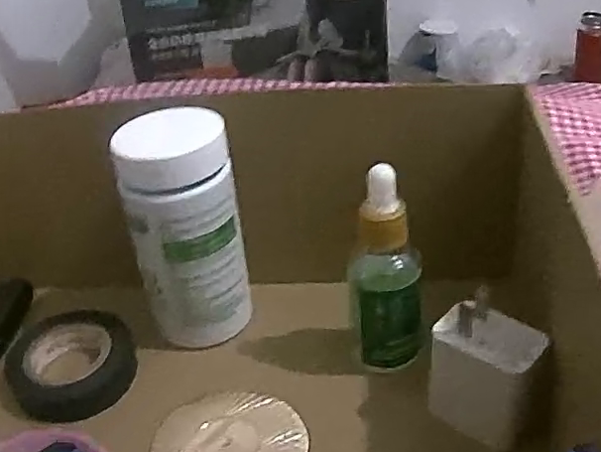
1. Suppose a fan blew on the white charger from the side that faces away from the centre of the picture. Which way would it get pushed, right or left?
left
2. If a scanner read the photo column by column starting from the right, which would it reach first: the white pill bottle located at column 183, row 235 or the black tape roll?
the white pill bottle
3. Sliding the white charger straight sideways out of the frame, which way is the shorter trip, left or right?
right
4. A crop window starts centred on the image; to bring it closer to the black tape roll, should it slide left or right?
left
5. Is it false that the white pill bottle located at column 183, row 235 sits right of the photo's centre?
yes
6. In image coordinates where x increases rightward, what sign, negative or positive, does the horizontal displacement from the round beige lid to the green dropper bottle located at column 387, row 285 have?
positive
